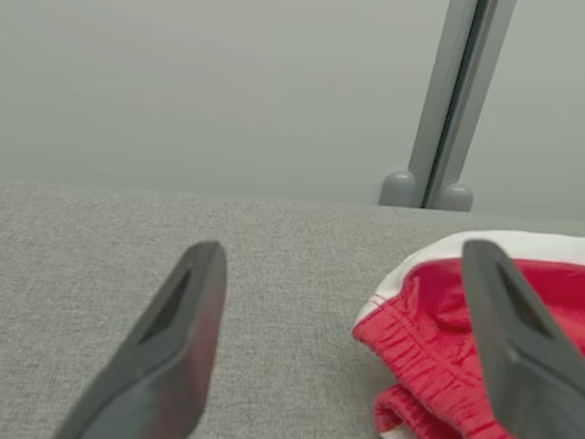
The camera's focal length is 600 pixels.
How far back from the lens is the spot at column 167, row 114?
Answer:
25.9 in.
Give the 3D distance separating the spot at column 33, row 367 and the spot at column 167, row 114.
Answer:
18.3 in.
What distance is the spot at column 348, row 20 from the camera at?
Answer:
24.0 in.
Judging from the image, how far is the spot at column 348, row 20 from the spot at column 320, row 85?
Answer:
3.0 in.
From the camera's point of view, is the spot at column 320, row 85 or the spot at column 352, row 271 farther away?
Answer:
The spot at column 320, row 85.
